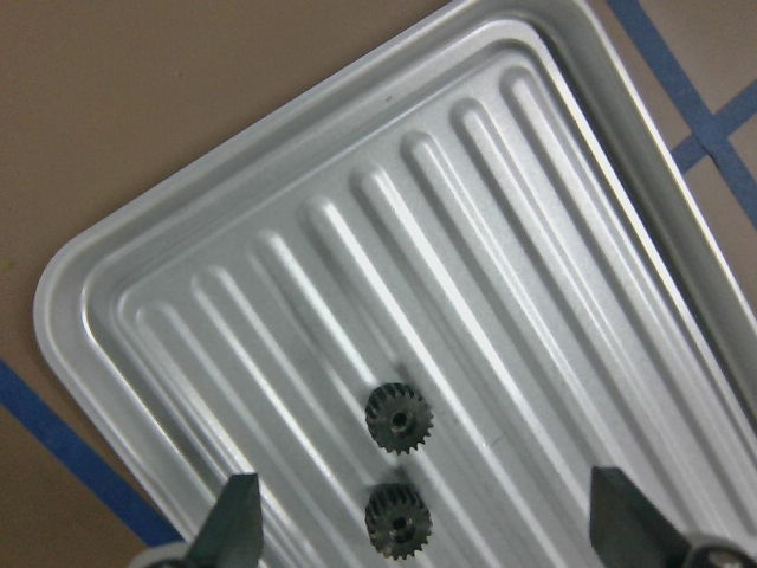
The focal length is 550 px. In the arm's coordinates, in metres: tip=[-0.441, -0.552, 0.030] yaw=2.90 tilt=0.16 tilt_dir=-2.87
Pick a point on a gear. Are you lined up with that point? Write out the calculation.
Gear: at (398, 414)
Where the gripper would land: (409, 460)
Offset right in the picture ≈ -0.002 m
Offset up in the picture ≈ 0.014 m
Picture right, in the arm's axes = (cos(yaw), sin(yaw)) = (cos(2.90), sin(2.90)) = (-0.971, 0.239)
Picture up, in the arm's axes = (-sin(yaw), cos(yaw)) = (-0.239, -0.971)
Move = offset right × picture right + offset up × picture up = -0.002 × (-0.971, 0.239) + 0.014 × (-0.239, -0.971) = (-0.001, -0.014) m
New position = tip + move = (-0.441, -0.552) + (-0.001, -0.014) = (-0.442, -0.566) m
Length of the move = √((-0.001)² + (-0.014)²) = 0.014 m
Lined up (within 0.02 m)? 0.014 < 0.02, so yes
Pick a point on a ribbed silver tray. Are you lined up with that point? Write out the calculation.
Ribbed silver tray: at (427, 225)
Where the gripper would land: (409, 460)
Offset right in the picture ≈ 0.009 m
Offset up in the picture ≈ 0.076 m
Picture right, in the arm's axes = (cos(yaw), sin(yaw)) = (cos(2.90), sin(2.90)) = (-0.971, 0.239)
Picture up, in the arm's axes = (-sin(yaw), cos(yaw)) = (-0.239, -0.971)
Move = offset right × picture right + offset up × picture up = 0.009 × (-0.971, 0.239) + 0.076 × (-0.239, -0.971) = (-0.027, -0.072) m
New position = tip + move = (-0.441, -0.552) + (-0.027, -0.072) = (-0.468, -0.624) m
Length of the move = √((-0.027)² + (-0.072)²) = 0.077 m
Lined up (within 0.02 m)? 0.077 ≥ 0.02, so no
